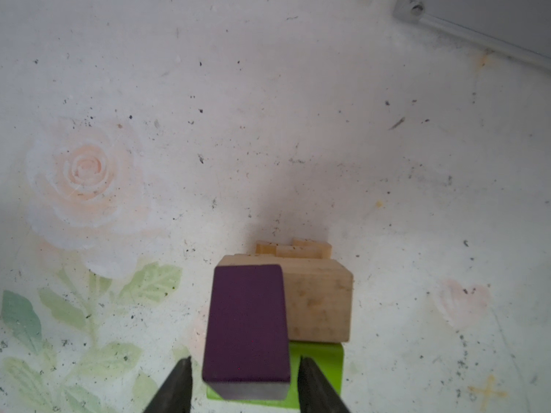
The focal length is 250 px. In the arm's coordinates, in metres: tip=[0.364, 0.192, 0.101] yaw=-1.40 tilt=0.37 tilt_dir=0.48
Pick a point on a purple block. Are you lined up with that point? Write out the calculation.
Purple block: pixel (247, 325)
Spot straight below the gripper: (242, 372)
Gap right in the image: about 0.001 m
Gap up in the image: about 0.019 m
Image right, in the arm's axes = (cos(yaw), sin(yaw)) = (cos(-1.40), sin(-1.40)) = (0.170, -0.985)
Image up, in the arm's axes = (-sin(yaw), cos(yaw)) = (0.985, 0.170)
Move = gap right * image right + gap up * image up = 0.001 * (0.170, -0.985) + 0.019 * (0.985, 0.170) = (0.019, 0.002) m
Goal = tip + move = (0.364, 0.192) + (0.019, 0.002) = (0.383, 0.194) m
Length of the move = sqrt(0.019^2 + 0.002^2) = 0.019 m
Lined up (within 0.02 m)? 0.019 < 0.02, so yes
